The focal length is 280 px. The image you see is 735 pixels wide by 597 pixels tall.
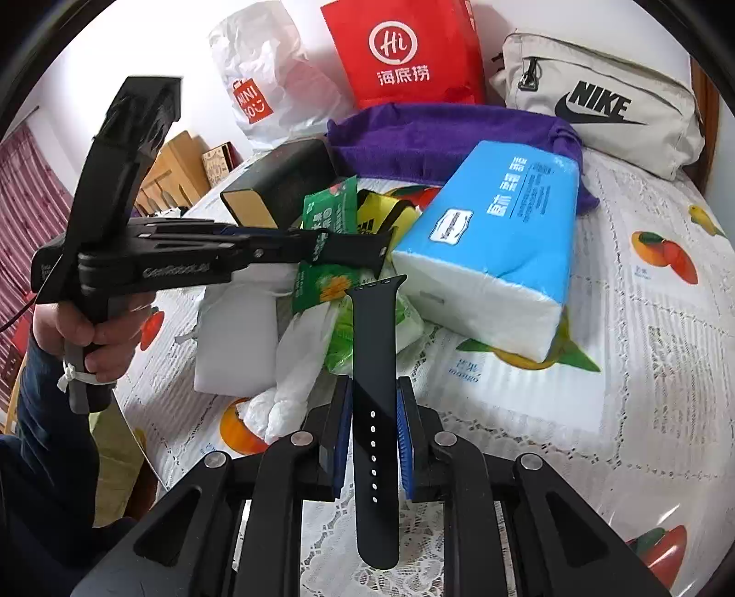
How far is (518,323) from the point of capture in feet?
0.40

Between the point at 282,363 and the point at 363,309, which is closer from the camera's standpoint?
the point at 363,309

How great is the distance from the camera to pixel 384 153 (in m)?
0.27

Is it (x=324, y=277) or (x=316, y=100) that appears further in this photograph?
(x=316, y=100)

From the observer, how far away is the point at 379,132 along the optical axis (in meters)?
0.40

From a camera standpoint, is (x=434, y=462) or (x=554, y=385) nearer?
(x=434, y=462)

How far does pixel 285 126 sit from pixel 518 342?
541 mm

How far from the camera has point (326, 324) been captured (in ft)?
0.51

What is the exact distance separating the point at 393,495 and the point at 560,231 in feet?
0.47

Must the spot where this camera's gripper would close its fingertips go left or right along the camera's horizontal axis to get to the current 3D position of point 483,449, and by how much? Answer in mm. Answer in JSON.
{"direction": "right", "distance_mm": 53}

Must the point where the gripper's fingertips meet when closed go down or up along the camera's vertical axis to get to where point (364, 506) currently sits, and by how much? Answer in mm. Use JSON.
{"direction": "down", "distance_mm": 42}

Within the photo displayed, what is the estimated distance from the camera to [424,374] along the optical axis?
151 mm

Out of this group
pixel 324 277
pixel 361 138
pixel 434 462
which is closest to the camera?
pixel 434 462

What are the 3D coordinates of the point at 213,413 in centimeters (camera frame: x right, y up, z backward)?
(-11.5, -7.3, -17.0)

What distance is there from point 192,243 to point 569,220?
0.645ft

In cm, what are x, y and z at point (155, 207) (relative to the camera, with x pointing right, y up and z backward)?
(-123.1, 59.1, -116.1)

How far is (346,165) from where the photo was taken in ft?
1.00

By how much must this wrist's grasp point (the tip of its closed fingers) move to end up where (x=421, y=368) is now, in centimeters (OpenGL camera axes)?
(2.5, 0.5, -2.5)

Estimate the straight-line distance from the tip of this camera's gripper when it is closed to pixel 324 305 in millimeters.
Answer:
60

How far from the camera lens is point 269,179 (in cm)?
24.4

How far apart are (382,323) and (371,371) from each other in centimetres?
2.1

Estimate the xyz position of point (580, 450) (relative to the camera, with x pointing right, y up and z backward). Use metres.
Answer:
(0.104, -0.069, -0.100)

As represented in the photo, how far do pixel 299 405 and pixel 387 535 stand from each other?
0.261ft

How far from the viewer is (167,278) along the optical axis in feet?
0.33

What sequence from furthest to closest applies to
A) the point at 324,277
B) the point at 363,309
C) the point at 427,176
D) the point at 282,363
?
the point at 427,176 → the point at 324,277 → the point at 282,363 → the point at 363,309

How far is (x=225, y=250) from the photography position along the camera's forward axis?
11.9cm

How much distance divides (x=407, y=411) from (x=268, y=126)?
1.895 ft
